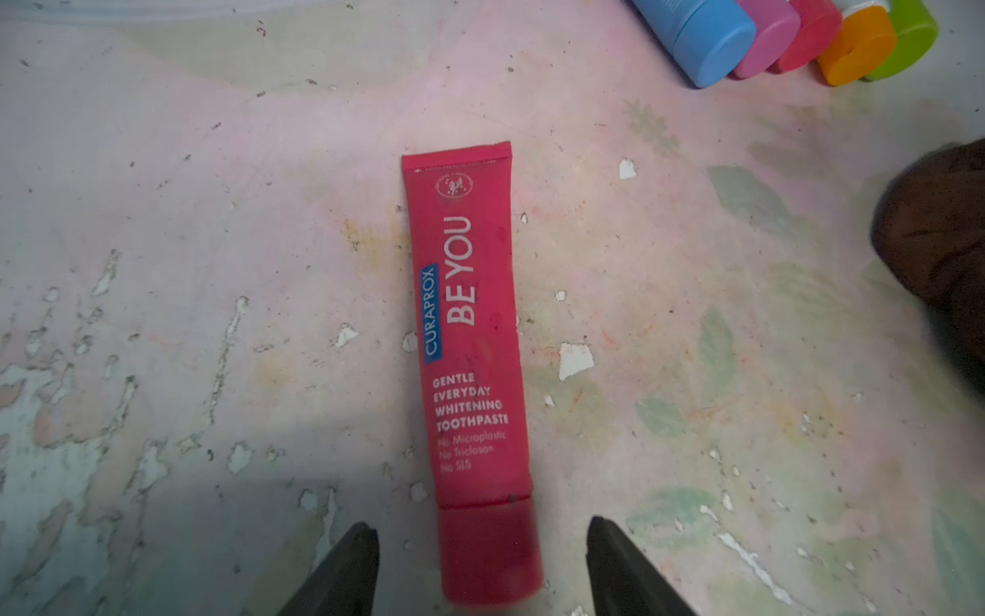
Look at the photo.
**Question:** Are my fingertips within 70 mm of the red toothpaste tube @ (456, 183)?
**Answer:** No

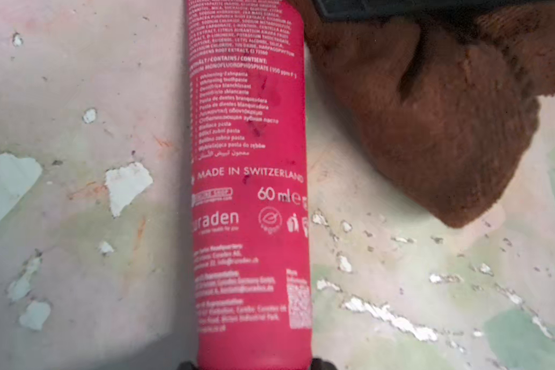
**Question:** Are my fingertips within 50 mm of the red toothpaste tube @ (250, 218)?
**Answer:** Yes

